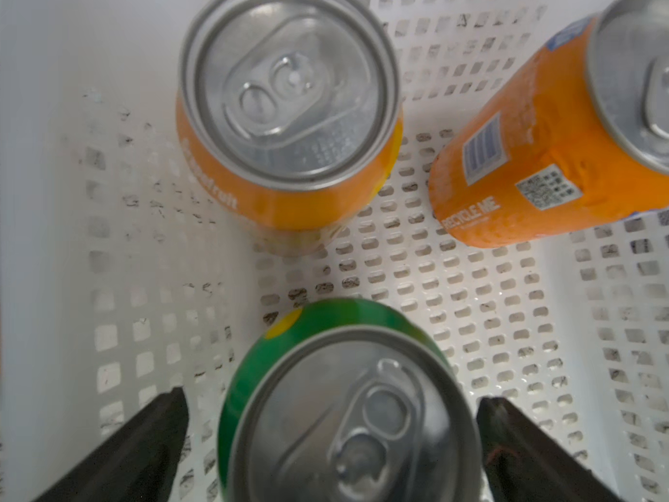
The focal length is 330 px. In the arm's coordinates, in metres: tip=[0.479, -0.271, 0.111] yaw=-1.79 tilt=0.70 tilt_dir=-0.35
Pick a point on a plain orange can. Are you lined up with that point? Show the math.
Plain orange can: pixel (288, 107)
Going straight down, the gripper lands at: (330, 411)
Error right in the image ≈ -0.014 m
Error up in the image ≈ 0.071 m
Image right, in the arm's axes = (cos(yaw), sin(yaw)) = (cos(-1.79), sin(-1.79)) = (-0.217, -0.976)
Image up, in the arm's axes = (-sin(yaw), cos(yaw)) = (0.976, -0.217)
Move = error right × image right + error up × image up = -0.014 × (-0.217, -0.976) + 0.071 × (0.976, -0.217) = (0.072, -0.002) m
Goal = tip + move = (0.479, -0.271) + (0.072, -0.002) = (0.551, -0.273) m
Length of the move = √(0.072² + (-0.002)²) = 0.072 m
Lined up (within 0.02 m)? 0.072 ≥ 0.02, so no
